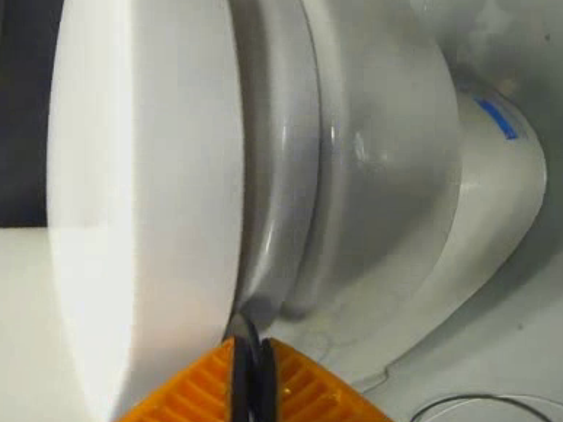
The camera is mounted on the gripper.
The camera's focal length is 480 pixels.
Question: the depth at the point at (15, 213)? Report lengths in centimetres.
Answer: Roughly 110.8 centimetres from the viewpoint.

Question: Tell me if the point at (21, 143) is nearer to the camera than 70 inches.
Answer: Yep

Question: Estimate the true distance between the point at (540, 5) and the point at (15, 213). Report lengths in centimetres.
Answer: Close to 122.6 centimetres.

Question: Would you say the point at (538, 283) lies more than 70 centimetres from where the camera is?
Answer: Nope

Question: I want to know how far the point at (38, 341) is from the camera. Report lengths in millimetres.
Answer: Looks like 442 millimetres.

